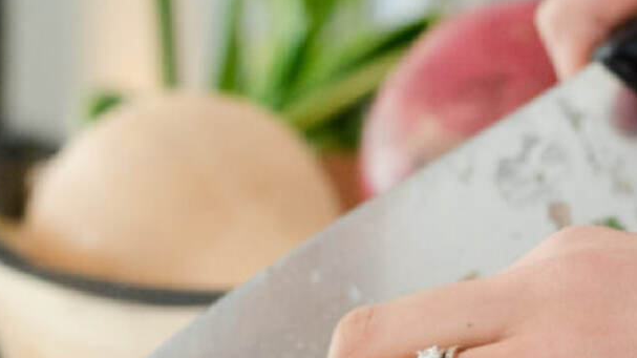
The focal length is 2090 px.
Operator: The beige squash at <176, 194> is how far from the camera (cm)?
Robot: 73.7 cm
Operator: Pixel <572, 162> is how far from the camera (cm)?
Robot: 52.3 cm
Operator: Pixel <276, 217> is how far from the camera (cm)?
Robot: 75.2 cm
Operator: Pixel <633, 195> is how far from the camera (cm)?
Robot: 51.6 cm
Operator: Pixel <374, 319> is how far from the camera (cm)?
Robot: 43.8 cm
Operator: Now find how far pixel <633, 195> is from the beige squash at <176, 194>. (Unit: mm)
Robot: 255 mm
